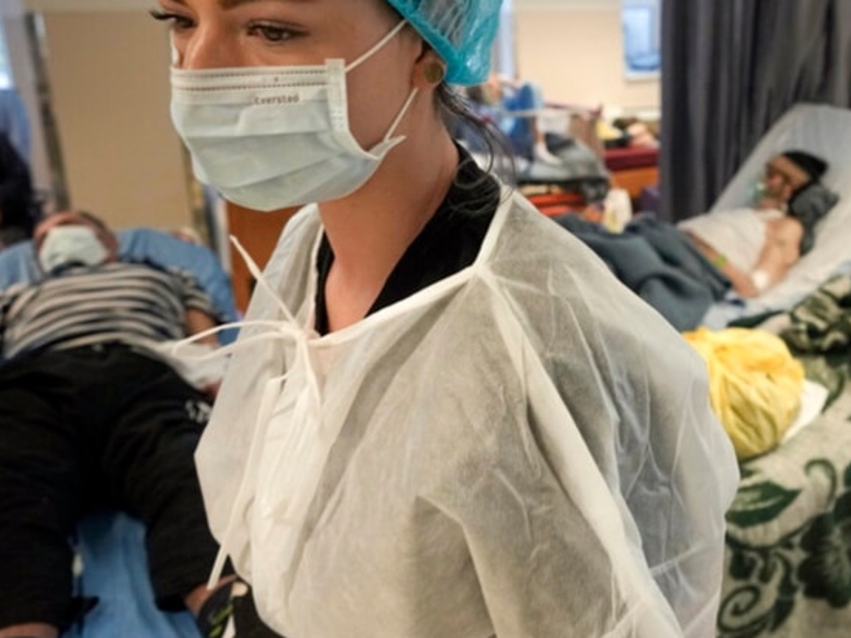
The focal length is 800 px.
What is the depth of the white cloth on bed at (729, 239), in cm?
277.0
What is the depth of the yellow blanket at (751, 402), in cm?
157.1
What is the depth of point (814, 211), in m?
2.760
